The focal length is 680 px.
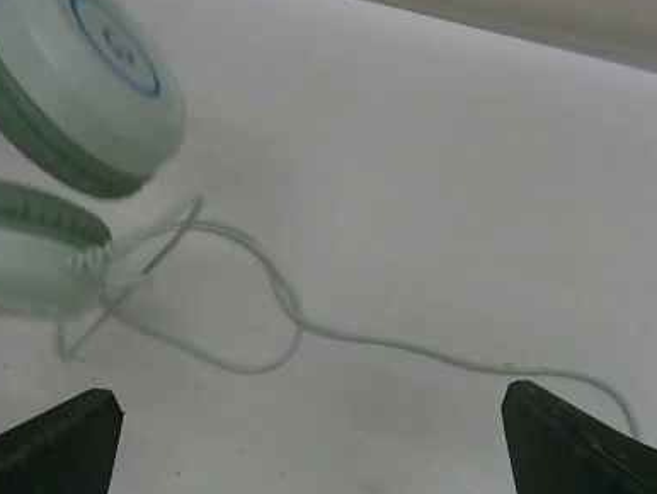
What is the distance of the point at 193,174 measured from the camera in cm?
58.8

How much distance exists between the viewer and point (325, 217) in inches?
21.55

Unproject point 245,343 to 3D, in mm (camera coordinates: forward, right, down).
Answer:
(487, -60, 70)

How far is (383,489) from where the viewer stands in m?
0.42

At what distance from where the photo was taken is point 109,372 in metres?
0.48

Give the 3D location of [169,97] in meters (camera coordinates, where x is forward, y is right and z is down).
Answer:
(0.321, -0.074, -0.069)

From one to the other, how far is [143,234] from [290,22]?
0.914ft

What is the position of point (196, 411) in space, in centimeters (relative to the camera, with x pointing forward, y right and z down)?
(46.0, -9.2, 11.4)

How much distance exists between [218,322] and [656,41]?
45.9 cm

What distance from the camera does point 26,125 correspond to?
28.3 cm

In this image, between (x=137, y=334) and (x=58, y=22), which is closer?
(x=58, y=22)

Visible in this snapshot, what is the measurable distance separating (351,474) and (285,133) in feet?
1.01

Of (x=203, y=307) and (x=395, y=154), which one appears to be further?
(x=395, y=154)

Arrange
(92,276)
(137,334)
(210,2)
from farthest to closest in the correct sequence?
(210,2) > (137,334) > (92,276)

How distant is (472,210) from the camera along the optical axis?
1.762 ft

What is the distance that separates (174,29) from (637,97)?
0.45 meters

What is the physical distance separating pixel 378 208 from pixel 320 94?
14.3 centimetres

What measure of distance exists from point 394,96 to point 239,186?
0.16 meters

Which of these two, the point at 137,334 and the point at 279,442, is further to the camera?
the point at 137,334

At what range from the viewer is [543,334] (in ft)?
1.54

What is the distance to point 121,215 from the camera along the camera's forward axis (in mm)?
569

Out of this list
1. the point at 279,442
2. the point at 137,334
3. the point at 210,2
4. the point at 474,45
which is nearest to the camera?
the point at 279,442

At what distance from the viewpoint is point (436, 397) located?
17.69 inches
